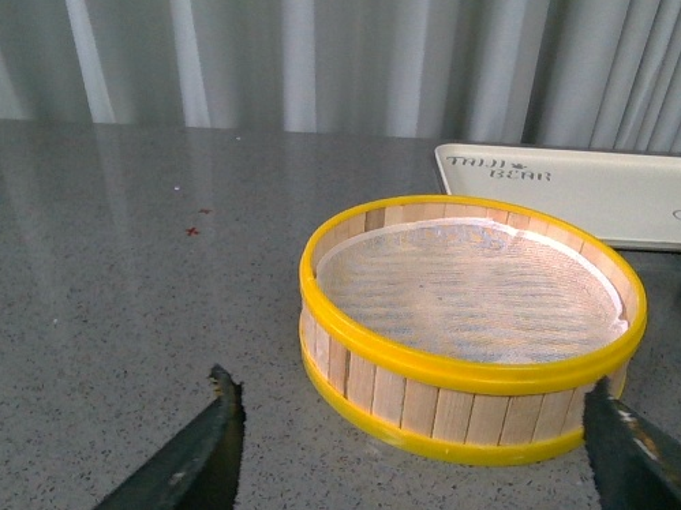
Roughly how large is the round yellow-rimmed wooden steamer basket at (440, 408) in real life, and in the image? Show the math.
Physical size ≈ 18.4 cm
Edge pixels: (303, 305), (632, 355)
Size in pixels = sqrt((632 - 303)^2 + (355 - 305)^2) = 333 px
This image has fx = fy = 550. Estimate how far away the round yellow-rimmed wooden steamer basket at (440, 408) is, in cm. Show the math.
Distance from the camera = focal length * physical size / size in pixels = 550 * 18.4 / 333 = 30.4 cm
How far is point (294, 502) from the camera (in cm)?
27.1
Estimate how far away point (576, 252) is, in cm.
40.4
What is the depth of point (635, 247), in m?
0.526
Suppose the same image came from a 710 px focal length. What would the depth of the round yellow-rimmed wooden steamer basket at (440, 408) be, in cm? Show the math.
Distance from the camera = focal length * physical size / size in pixels = 710 * 18.4 / 333 = 39.2 cm
